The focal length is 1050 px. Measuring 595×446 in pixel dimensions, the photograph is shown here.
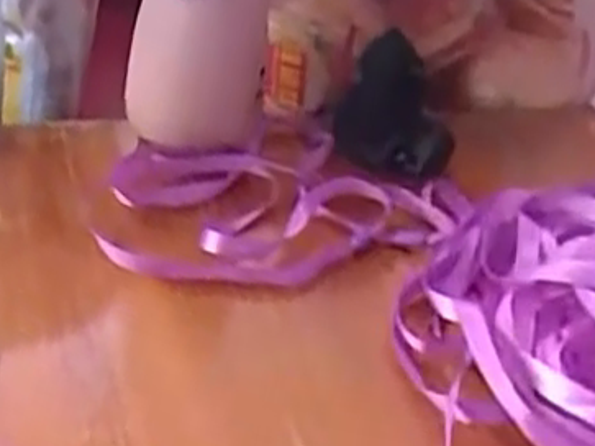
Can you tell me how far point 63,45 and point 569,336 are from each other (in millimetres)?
362

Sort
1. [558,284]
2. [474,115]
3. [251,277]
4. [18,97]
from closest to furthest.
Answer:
1. [558,284]
2. [251,277]
3. [18,97]
4. [474,115]

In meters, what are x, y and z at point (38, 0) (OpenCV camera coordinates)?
(-0.158, -0.136, 0.628)

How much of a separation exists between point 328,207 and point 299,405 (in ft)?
0.363

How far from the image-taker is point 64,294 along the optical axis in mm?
502

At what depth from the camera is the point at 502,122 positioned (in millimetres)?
753

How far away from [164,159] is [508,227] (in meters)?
0.194

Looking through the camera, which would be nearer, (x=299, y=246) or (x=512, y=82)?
(x=299, y=246)

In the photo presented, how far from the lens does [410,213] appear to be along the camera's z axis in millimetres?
582

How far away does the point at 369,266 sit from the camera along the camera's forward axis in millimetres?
544

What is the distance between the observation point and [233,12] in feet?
1.813

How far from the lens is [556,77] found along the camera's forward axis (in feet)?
2.663

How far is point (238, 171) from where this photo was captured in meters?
0.596

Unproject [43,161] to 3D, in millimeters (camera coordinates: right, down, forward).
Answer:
(-145, -35, 589)

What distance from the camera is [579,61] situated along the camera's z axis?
816 millimetres

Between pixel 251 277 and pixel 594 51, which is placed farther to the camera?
pixel 594 51

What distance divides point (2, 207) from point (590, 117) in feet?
1.570

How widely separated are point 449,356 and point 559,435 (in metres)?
0.085

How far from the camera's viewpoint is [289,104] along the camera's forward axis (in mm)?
727

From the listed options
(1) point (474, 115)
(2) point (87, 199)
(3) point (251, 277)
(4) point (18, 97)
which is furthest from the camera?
(1) point (474, 115)

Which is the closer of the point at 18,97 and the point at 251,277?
the point at 251,277

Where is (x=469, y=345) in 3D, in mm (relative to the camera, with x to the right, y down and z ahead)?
(72, 51, 451)

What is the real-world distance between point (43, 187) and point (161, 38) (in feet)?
0.345
